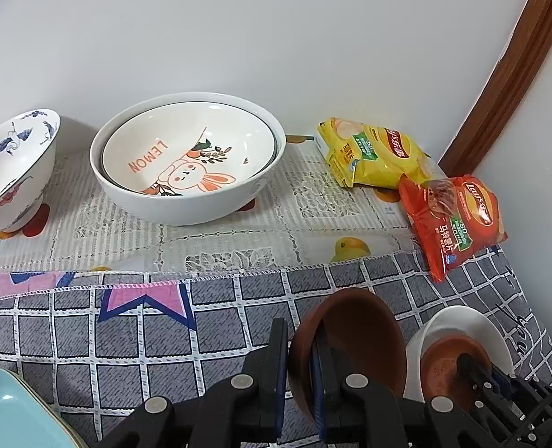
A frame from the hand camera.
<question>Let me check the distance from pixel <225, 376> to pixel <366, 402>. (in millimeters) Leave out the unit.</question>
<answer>147</answer>
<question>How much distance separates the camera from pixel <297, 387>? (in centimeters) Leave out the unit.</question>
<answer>9.4</answer>
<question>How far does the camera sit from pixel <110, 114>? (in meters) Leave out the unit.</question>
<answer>0.300</answer>
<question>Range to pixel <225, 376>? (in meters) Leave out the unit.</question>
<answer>0.178</answer>
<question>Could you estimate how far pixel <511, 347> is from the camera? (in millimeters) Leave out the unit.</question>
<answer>214</answer>
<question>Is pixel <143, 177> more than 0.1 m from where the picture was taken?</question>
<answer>Yes</answer>
